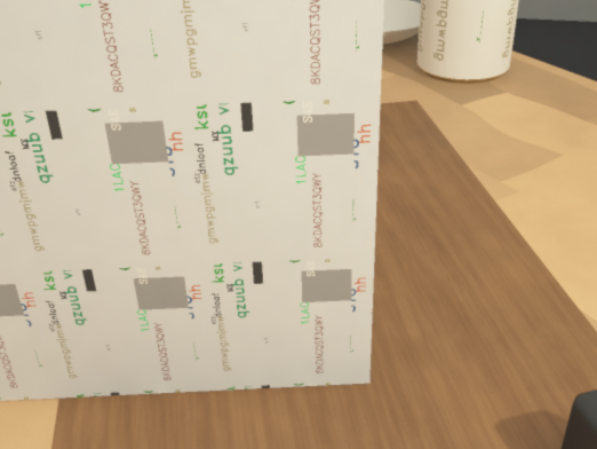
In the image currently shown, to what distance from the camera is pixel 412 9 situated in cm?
69.4

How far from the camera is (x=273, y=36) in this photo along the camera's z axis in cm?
22.1

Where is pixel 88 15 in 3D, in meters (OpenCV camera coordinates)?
(-0.062, -0.061, 0.216)

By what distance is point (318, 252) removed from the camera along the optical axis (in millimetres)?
264

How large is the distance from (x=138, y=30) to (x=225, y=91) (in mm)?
31

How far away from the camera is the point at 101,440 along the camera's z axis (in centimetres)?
27.8

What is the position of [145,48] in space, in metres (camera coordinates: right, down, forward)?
(-0.046, -0.053, 0.222)

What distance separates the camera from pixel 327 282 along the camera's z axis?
27.1 cm

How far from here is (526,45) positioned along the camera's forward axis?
2649 mm

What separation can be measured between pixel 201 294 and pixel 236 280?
0.015 meters

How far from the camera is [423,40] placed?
0.579 meters

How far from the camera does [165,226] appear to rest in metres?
0.255

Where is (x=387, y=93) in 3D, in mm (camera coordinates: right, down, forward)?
(68, -100, 563)

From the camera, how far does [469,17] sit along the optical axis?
1.787 ft
